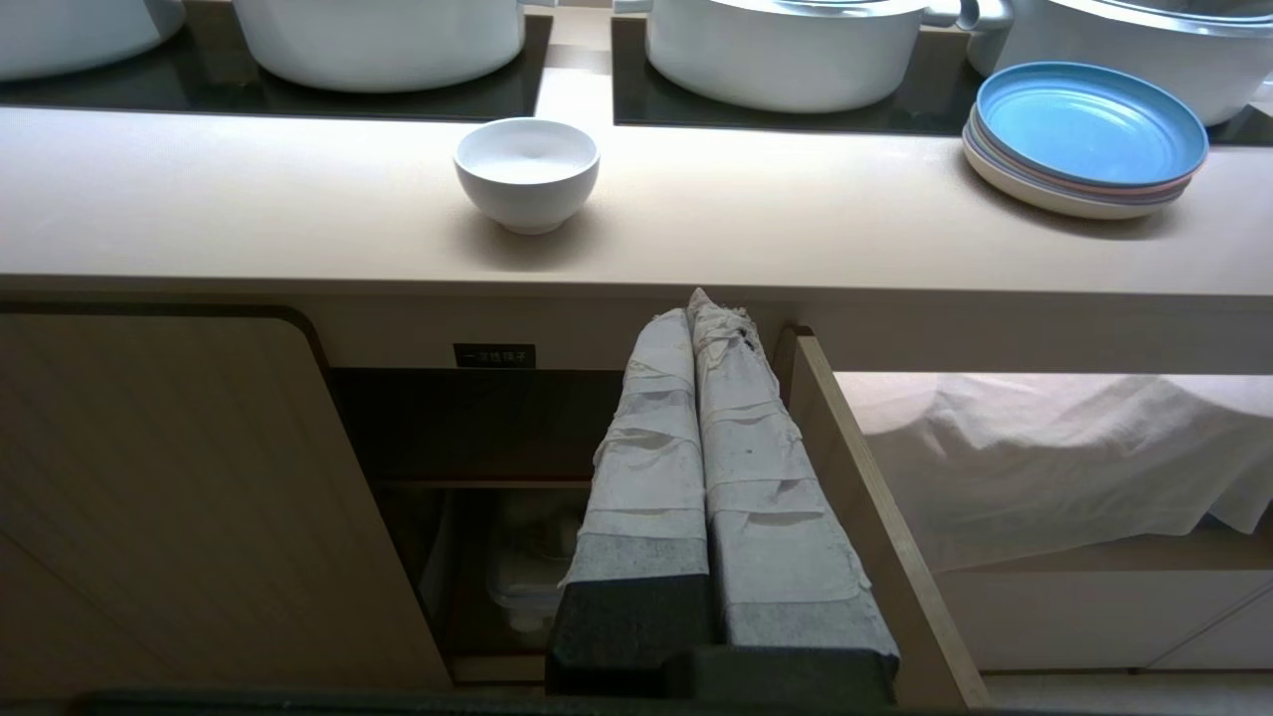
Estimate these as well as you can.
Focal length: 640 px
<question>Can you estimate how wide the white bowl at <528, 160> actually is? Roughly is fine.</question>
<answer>10 centimeters.</answer>
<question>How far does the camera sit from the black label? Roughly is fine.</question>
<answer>56 centimeters.</answer>
